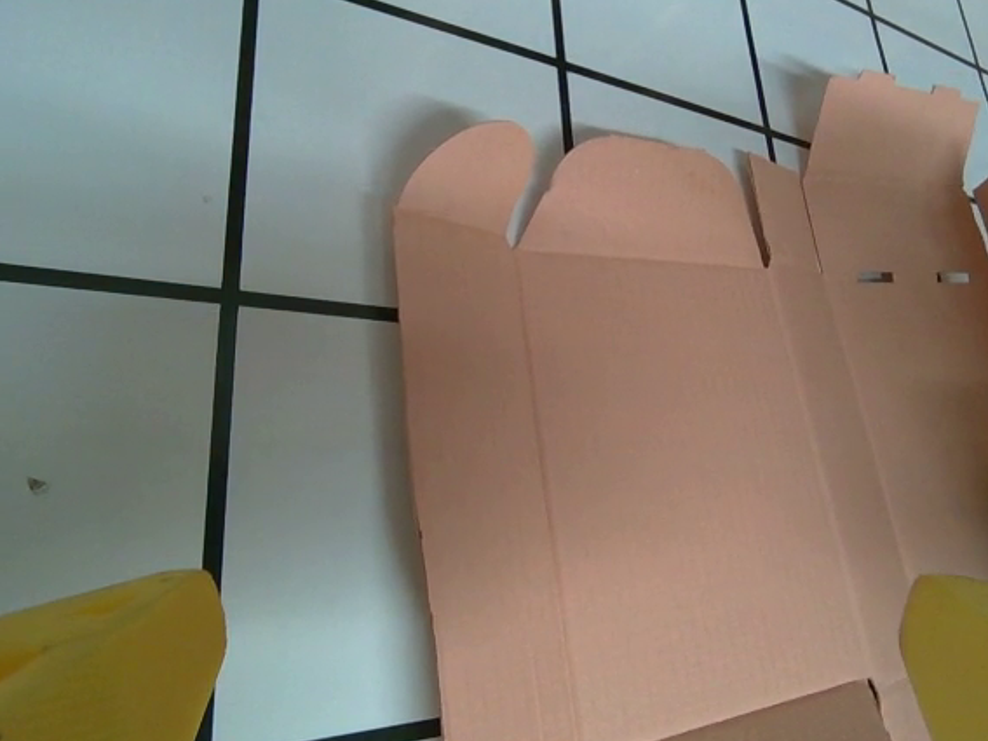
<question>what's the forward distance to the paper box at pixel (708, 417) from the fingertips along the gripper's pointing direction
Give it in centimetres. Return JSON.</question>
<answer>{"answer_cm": 12.4}</answer>
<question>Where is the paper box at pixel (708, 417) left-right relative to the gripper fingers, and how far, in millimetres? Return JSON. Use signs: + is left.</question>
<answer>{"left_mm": -49}</answer>
